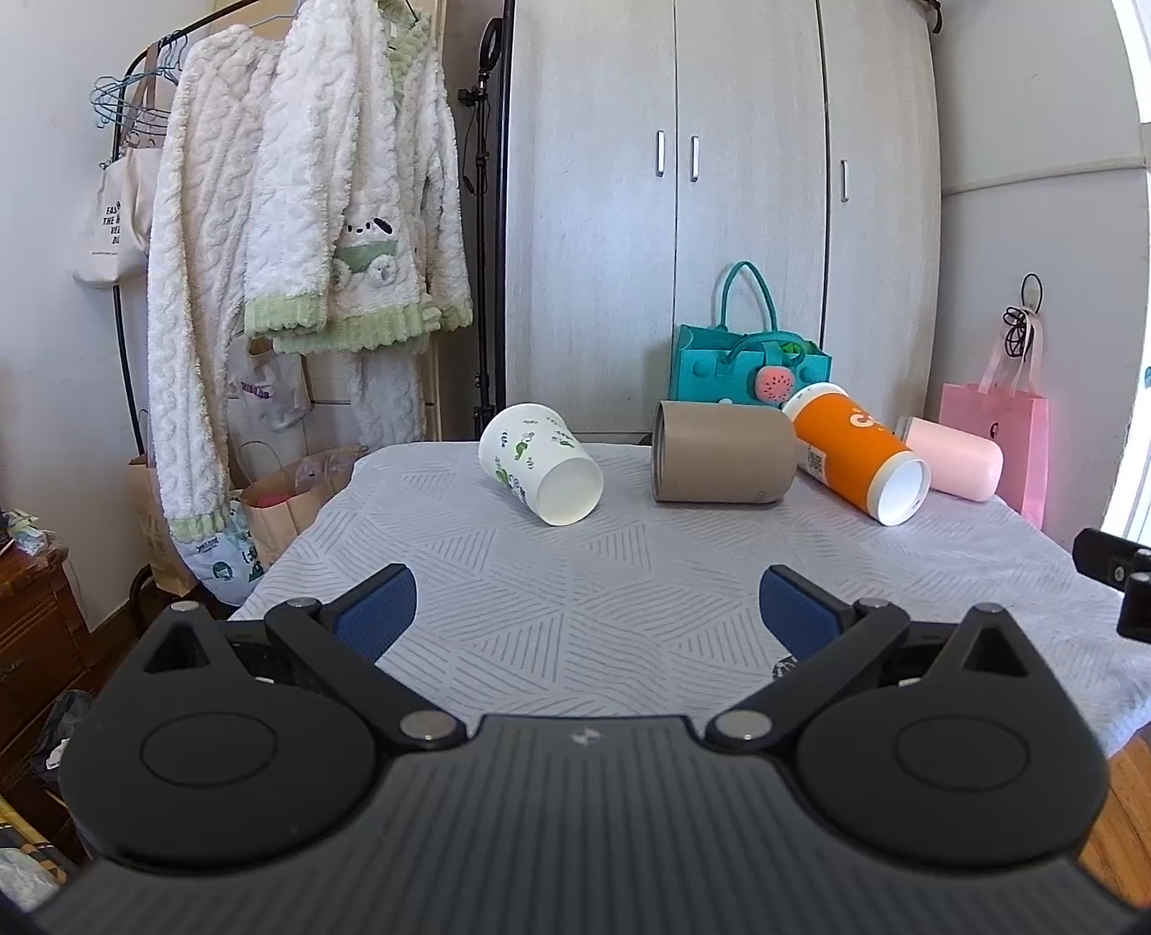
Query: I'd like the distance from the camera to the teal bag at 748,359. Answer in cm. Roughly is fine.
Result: 91 centimeters
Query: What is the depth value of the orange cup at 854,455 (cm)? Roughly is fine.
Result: 38 centimeters
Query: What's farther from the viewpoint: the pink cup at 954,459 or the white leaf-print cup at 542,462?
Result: the pink cup
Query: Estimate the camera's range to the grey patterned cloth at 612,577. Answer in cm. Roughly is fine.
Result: 31 centimeters
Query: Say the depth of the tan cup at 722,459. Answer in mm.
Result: 375 millimeters
